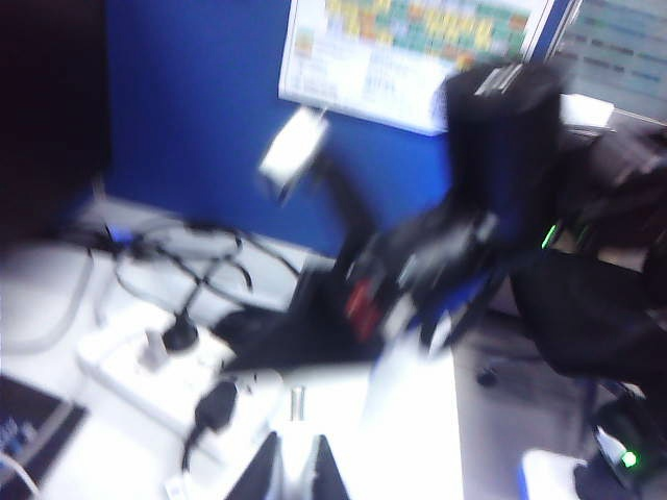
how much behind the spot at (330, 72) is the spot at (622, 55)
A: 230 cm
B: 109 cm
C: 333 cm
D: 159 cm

B: 109 cm

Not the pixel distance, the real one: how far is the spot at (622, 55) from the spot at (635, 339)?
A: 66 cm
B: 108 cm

B: 108 cm

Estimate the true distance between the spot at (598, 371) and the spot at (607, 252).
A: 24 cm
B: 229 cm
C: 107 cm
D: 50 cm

C: 107 cm

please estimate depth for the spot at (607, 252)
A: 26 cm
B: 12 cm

A: 26 cm

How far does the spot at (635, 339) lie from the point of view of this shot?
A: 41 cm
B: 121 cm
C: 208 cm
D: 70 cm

B: 121 cm

